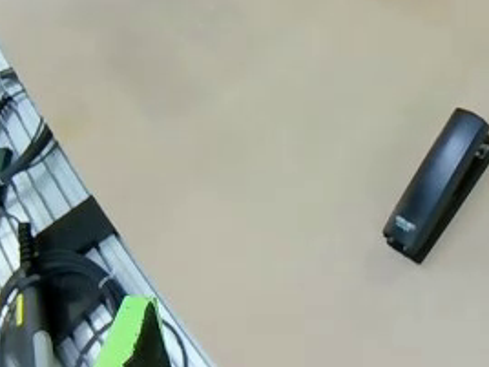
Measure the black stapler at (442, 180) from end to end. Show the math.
Actual size ~ 11.4 cm
Edges: (397, 248), (482, 121)
Apparent size = sqrt((482 - 397)**2 + (248 - 121)**2) = 153 px
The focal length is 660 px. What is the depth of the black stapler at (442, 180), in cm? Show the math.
Depth = focal length * actual size / apparent size = 660 * 11.4 / 153 = 49.2 cm
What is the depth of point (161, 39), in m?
0.70
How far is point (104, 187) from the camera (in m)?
0.63
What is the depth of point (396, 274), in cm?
50.1
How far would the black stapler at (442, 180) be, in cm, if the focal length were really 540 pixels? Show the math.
Depth = focal length * actual size / apparent size = 540 * 11.4 / 153 = 40.2 cm
